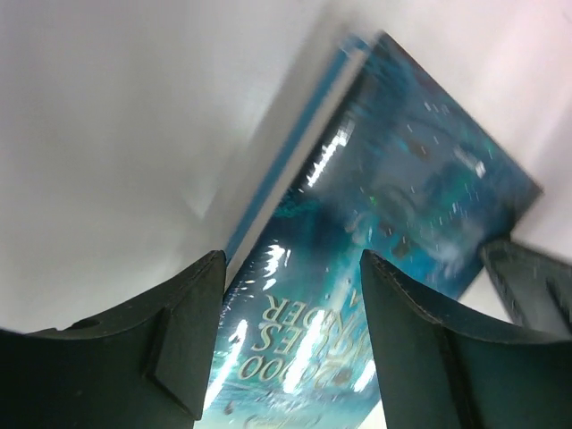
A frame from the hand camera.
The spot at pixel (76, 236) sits 13.0 centimetres from the camera.
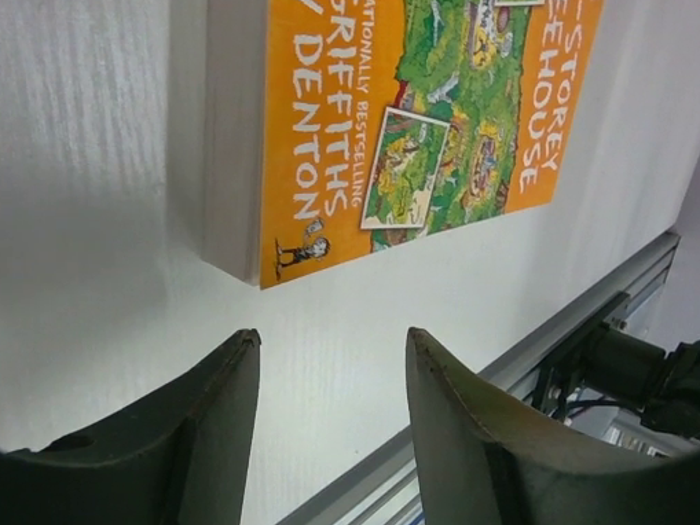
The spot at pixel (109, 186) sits 13.0 centimetres from the camera.
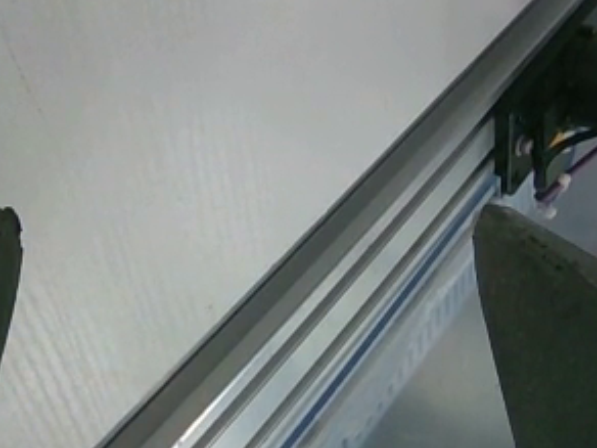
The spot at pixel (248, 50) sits 25.9 centimetres from the camera.
